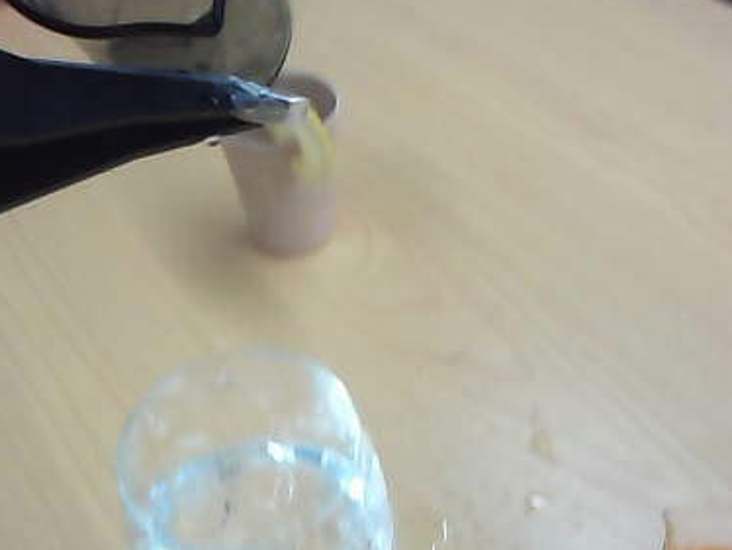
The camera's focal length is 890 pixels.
Query: What's the range from the camera to the spot at <38, 308>? Report lengths in cm. Digits only.
Result: 54.9
Query: What's the range from the camera to the spot at <122, 237>? Report lengths in cm. Digits only.
Result: 59.3
Query: Estimate depth: the spot at <53, 147>. Report lengths in cm. Digits only.
Result: 21.0
Query: Looking from the camera, how much further away is the spot at <480, 310> than the spot at <488, 451>? Report lengths in cm. Digits only.
Result: 7.0
